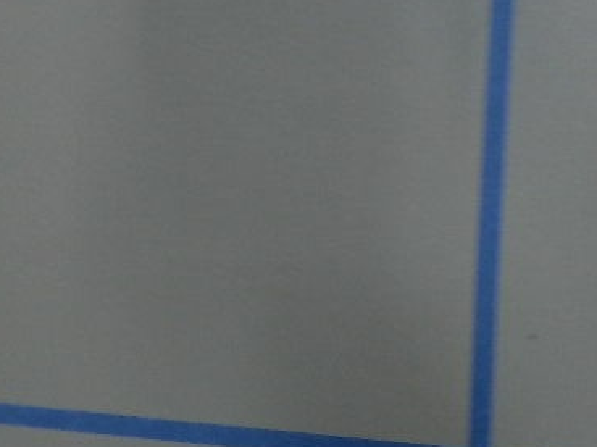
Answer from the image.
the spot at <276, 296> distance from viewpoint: 34.0 centimeters
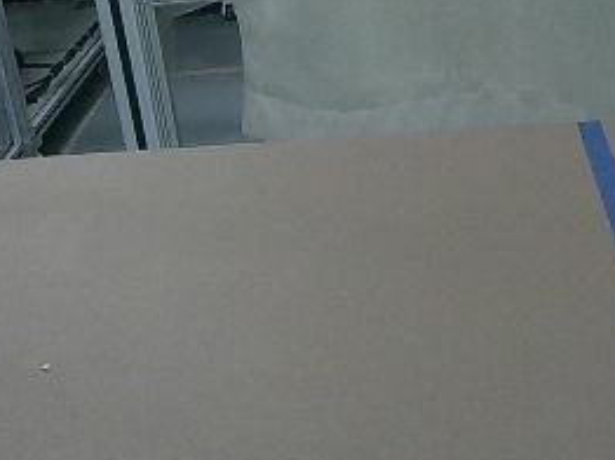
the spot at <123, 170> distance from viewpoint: 51.3 centimeters
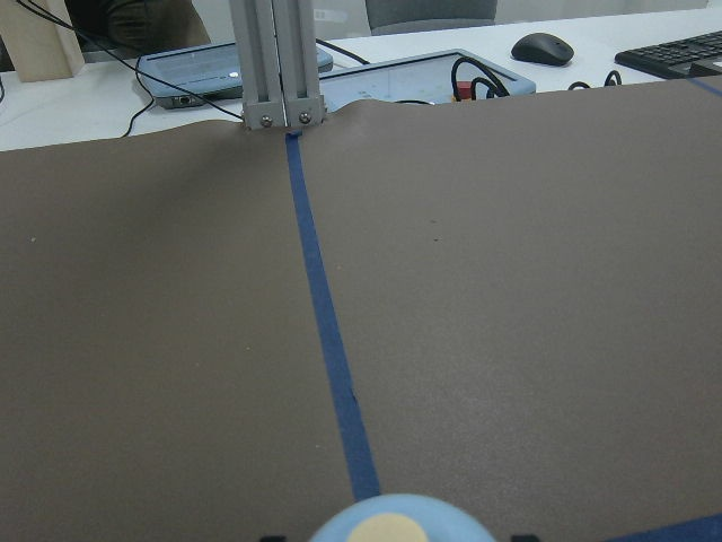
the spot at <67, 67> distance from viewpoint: 94.6 centimeters
